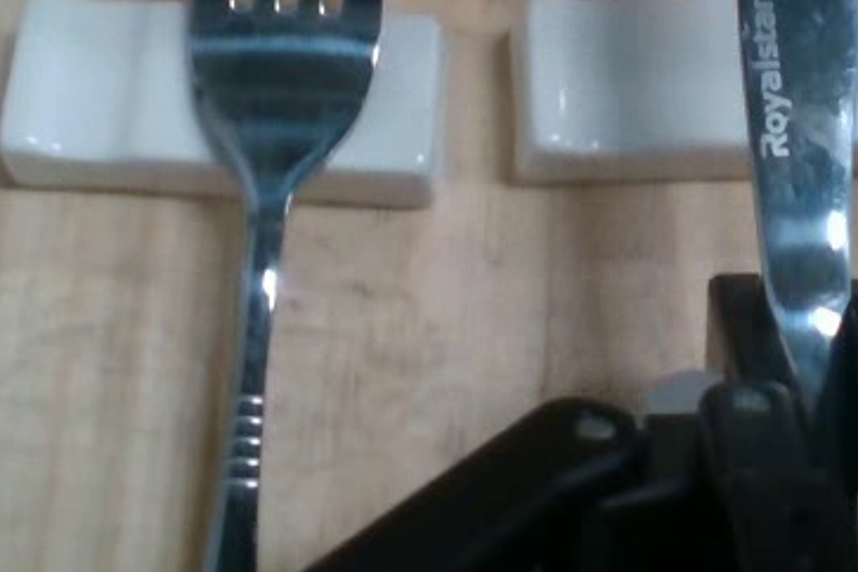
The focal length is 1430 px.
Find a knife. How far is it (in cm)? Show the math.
Location: (795, 10)
Edges: (737, 7), (856, 3)
Apparent size = √((856 - 737)² + (7 - 3)²) = 119 px
True size ≈ 1.5 cm
Distance = focal length × true size / apparent size = 1430 × 1.5 / 119 = 18.0 cm
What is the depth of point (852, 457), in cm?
16.2
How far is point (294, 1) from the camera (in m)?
0.243
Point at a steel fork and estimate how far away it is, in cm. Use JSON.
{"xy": [282, 69], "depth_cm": 23.4}
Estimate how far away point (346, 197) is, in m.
0.247
